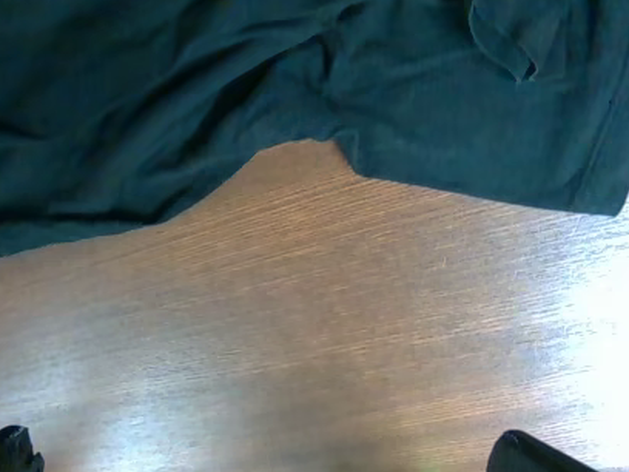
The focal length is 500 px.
> In the wrist camera, up or down from the end effector centerline, how far is the dark garment at (5, 125)? Say it as you would aloud.
Up by two centimetres.
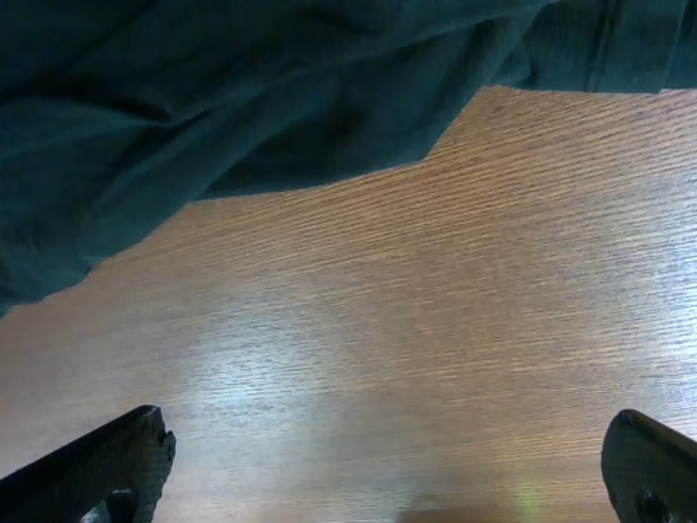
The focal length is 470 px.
> In the wrist camera, up or down from the end effector centerline, how far is the cloth at (118, 109)? Say it as you would aloud.
Up by five centimetres.
